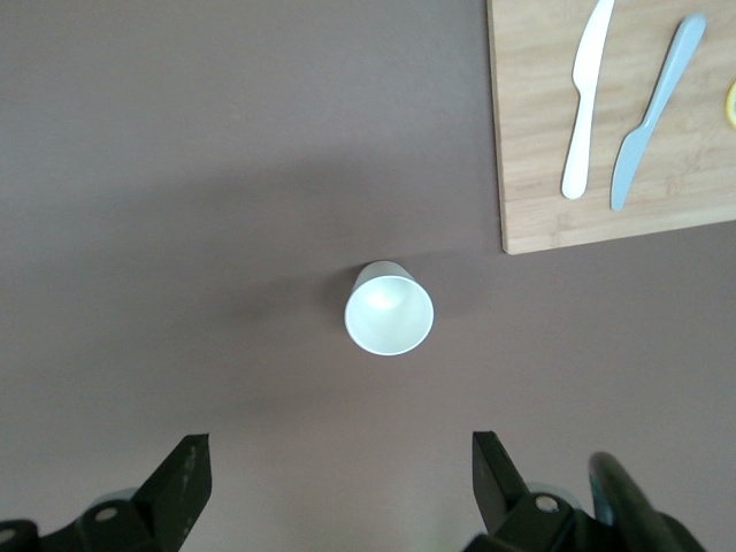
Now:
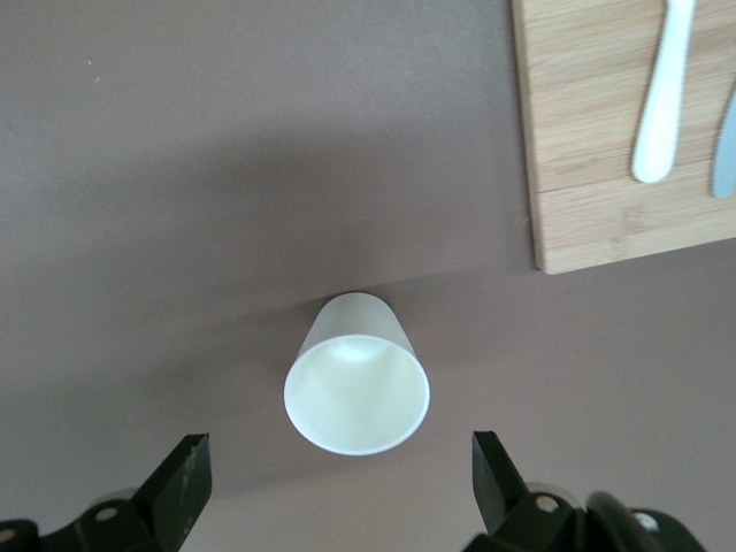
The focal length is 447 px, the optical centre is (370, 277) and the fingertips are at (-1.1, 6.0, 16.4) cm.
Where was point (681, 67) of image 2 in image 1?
[589, 130]
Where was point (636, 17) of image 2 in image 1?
[563, 101]
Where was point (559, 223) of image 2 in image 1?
[517, 221]
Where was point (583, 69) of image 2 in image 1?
[532, 128]
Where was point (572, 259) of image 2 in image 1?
[525, 245]
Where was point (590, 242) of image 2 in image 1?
[537, 234]
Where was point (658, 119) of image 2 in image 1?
[576, 159]
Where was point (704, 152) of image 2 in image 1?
[606, 182]
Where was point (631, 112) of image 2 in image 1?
[561, 155]
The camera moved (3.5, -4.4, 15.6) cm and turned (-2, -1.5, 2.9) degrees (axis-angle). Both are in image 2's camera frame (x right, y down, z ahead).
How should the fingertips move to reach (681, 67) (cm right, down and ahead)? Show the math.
In image 1: (589, 130)
Lens distortion: small
With the camera's turn undone = (589, 130) rotated by (2, 1.5, -2.9) degrees = (598, 99)
Parallax in x = 598 - 681 = -83 px
Pixels from centre = 598 - 370 = 228 px
Depth = (focal length × move right - pixels from centre × move ahead) / parallax = (447 × 3.5 - 228 × 15.6) / (-83) = (1564.5 - 3556.8) / (-83) = -1992.3 / (-83) = 24.0 cm
Right of the camera ≈ 16.9 cm
Down from the camera ≈ -11.5 cm
From the fingertips = (right, down, depth) - fingertips = (16.9, -11.5, 24.0) - (-1.1, 6.0, 16.4) = (18.0, -17.5, 7.6) cm
Between the fingers? no
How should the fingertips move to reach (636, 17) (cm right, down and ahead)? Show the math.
In image 1: (563, 101)
Lens distortion: small
With the camera's turn undone = (563, 101) rotated by (2, 1.5, -2.9) degrees = (570, 70)
Parallax in x = 570 - 636 = -66 px
Pixels from centre = 570 - 370 = 200 px
Depth = (focal length × move right - pixels from centre × move ahead) / parallax = (447 × 3.5 - 200 × 15.6) / (-66) = (1564.5 - 3120) / (-66) = -1555.5 / (-66) = 23.6 cm
Right of the camera ≈ 14.2 cm
Down from the camera ≈ -13.9 cm
From the fingertips = (right, down, depth) - fingertips = (14.2, -13.9, 23.6) - (-1.1, 6.0, 16.4) = (15.3, -19.9, 7.2) cm
Between the fingers? no
